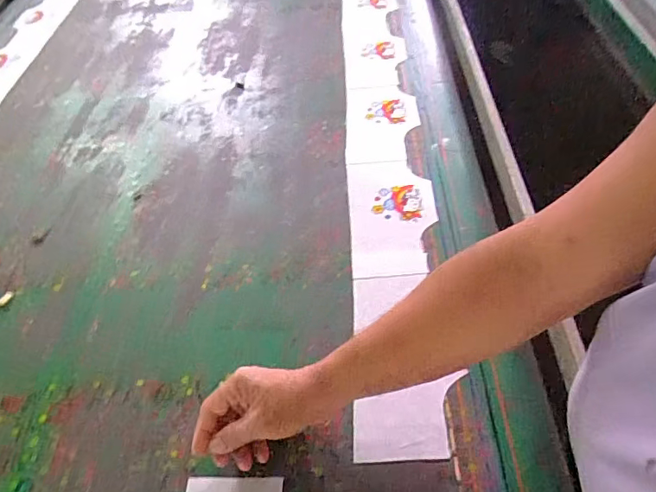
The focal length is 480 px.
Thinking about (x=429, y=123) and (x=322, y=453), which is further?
(x=429, y=123)

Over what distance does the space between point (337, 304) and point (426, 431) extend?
19.9cm

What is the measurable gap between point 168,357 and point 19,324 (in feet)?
0.767

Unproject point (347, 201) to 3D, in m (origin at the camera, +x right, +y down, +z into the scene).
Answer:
(0.031, -0.073, 0.779)

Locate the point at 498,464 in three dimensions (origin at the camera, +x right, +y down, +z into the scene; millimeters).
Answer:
(180, 230, 503)

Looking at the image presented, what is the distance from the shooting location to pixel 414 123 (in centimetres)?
89.3

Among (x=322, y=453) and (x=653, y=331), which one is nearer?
(x=653, y=331)

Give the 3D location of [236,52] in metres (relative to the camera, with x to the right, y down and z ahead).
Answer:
(-0.208, -0.442, 1.111)

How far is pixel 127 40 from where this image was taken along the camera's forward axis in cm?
120.2

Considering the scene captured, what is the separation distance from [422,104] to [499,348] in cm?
59.4

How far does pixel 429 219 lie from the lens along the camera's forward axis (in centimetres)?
73.7

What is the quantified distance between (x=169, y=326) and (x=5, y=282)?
0.918 feet

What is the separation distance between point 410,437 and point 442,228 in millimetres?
313

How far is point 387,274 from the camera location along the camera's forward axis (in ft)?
2.239

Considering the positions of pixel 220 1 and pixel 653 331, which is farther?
pixel 220 1

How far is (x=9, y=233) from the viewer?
2.628ft

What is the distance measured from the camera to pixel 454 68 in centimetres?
99.8

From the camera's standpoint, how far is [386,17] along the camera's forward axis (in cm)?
116.0

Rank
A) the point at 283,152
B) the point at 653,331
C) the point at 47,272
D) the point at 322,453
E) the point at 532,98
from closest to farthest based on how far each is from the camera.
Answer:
the point at 653,331, the point at 322,453, the point at 47,272, the point at 283,152, the point at 532,98

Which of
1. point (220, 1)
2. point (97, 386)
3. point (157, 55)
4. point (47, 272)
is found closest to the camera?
point (97, 386)

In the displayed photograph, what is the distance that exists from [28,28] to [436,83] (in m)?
1.117

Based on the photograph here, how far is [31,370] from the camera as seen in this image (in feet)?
2.115

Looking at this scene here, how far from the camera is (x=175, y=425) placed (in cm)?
57.5
